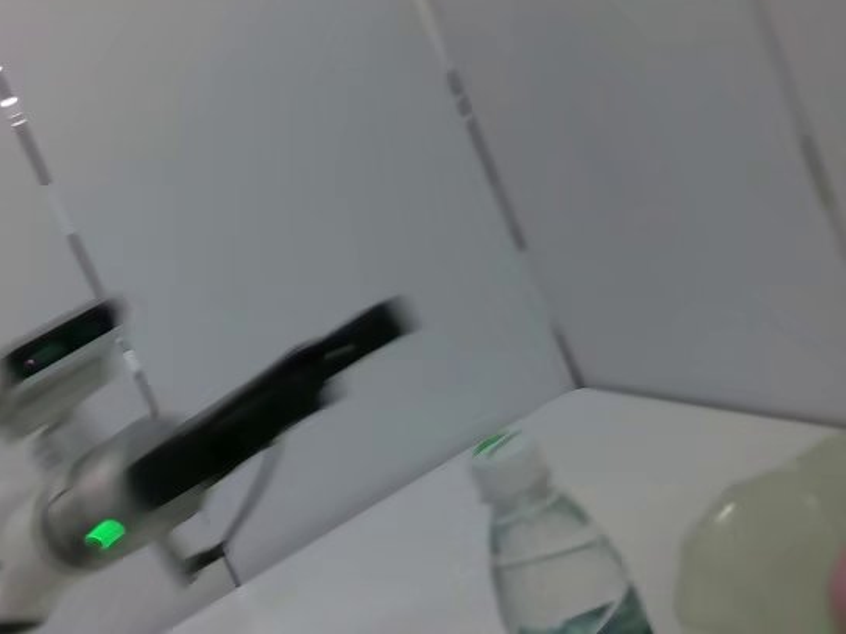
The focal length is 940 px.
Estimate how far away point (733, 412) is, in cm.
78.9
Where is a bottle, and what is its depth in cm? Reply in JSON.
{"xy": [550, 558], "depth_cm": 40.0}
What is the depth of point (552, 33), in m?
0.78
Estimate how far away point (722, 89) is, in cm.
64.7
